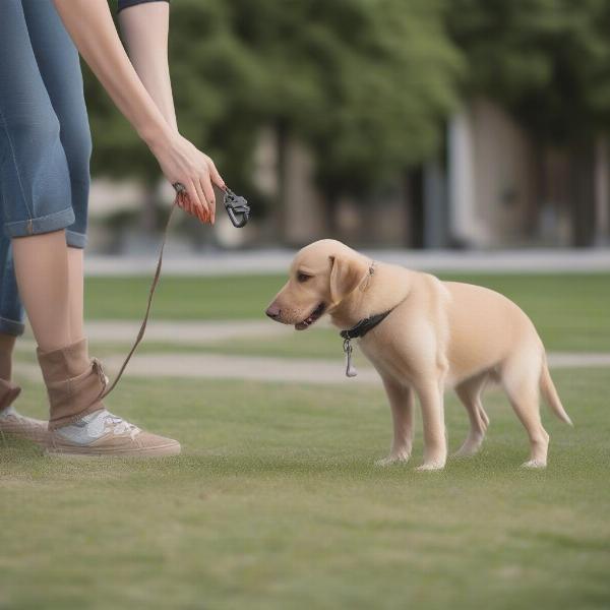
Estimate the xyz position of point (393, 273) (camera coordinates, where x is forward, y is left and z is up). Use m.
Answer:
(5.48, -0.33, 0.11)

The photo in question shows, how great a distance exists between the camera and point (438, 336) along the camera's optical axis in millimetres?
5457

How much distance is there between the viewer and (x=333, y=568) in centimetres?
360

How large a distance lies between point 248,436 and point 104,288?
16.3 metres

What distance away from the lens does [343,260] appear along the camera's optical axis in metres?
5.36

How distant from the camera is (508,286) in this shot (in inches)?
837

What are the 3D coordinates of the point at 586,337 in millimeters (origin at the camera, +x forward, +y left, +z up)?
(12164, -2281, -260)

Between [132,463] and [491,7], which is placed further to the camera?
[491,7]

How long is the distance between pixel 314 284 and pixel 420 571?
1.98 metres

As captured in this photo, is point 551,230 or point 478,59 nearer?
point 478,59

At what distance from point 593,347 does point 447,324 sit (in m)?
5.87

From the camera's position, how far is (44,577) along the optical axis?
3.53 metres

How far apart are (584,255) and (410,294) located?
25.5 m

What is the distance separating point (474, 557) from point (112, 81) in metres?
2.42

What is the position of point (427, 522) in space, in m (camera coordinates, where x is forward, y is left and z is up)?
(4.17, -0.34, -0.60)

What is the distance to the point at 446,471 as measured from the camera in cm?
525

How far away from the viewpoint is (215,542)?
390 cm

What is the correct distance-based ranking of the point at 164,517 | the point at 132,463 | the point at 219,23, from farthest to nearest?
the point at 219,23, the point at 132,463, the point at 164,517

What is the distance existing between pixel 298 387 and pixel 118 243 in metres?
30.7

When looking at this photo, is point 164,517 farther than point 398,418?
No

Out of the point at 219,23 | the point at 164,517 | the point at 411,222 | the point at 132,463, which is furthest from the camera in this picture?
the point at 411,222

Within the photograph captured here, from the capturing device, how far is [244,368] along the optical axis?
962 centimetres

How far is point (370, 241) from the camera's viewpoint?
40.1 meters
